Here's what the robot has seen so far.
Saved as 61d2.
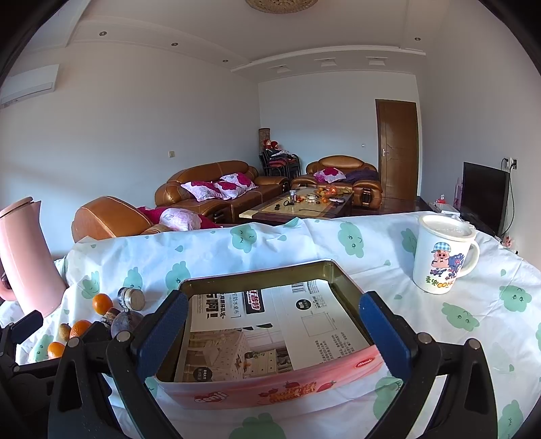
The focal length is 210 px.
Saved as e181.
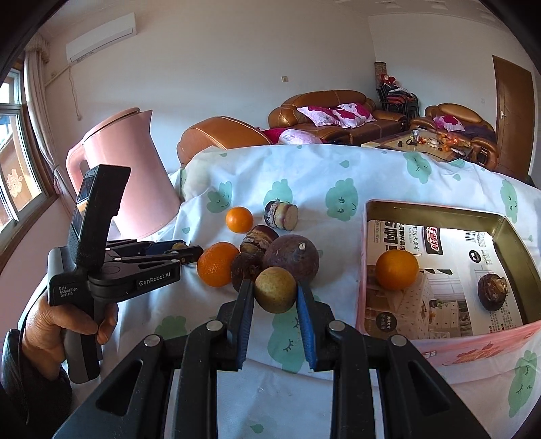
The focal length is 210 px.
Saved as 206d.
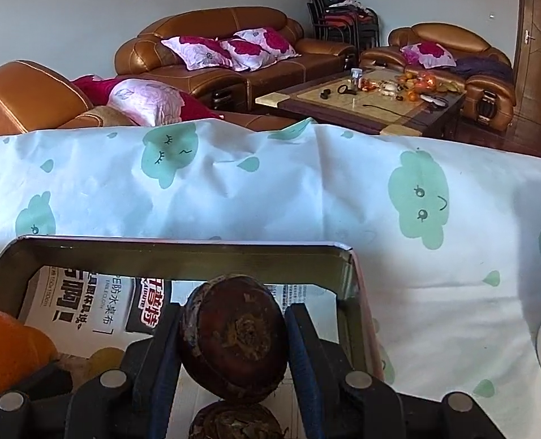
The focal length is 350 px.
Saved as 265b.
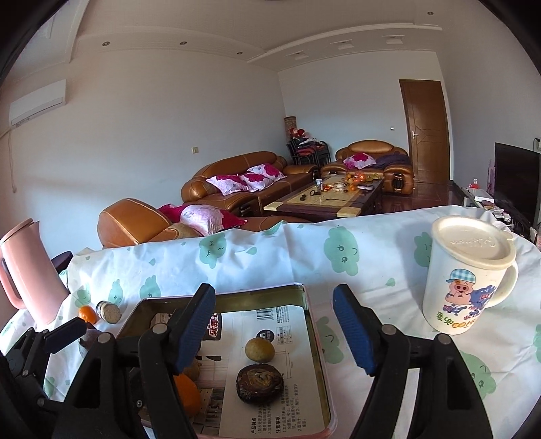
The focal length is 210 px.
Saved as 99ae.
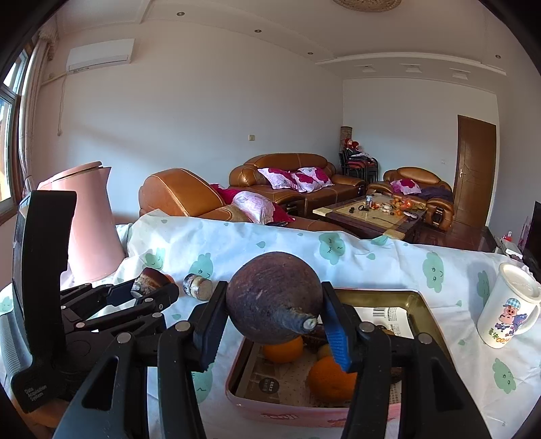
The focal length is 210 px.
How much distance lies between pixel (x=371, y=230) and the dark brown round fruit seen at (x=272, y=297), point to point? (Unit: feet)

4.8 ft

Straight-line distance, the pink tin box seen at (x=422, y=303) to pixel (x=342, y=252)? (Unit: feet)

0.5 ft

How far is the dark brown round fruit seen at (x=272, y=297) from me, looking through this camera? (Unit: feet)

0.3 ft

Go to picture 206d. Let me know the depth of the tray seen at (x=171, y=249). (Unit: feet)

0.6 ft

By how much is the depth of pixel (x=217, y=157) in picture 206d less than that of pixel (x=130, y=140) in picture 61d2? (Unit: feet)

5.4 ft

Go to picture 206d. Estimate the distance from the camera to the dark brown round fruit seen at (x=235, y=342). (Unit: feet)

0.3 ft

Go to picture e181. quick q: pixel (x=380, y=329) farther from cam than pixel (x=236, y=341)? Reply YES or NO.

YES

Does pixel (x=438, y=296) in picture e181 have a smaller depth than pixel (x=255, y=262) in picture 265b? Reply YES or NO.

YES

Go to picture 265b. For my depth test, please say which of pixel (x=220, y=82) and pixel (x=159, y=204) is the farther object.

pixel (x=220, y=82)

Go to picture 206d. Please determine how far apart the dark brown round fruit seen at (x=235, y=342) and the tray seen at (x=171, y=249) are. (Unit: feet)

0.3 ft

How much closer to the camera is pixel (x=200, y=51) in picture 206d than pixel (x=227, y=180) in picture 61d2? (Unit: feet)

2.6 ft

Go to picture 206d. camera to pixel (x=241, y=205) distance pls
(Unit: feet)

0.7 ft

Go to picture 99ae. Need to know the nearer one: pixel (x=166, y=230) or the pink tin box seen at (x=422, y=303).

the pink tin box seen at (x=422, y=303)

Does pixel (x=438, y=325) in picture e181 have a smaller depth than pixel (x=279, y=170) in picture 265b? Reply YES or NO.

YES

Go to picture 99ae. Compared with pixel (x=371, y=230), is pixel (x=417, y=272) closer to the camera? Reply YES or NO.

YES

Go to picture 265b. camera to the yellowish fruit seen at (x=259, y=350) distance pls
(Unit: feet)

0.5 ft

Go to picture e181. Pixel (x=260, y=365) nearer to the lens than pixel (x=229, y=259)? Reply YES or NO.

YES

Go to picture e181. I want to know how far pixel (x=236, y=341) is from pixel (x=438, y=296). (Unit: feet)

0.6 ft

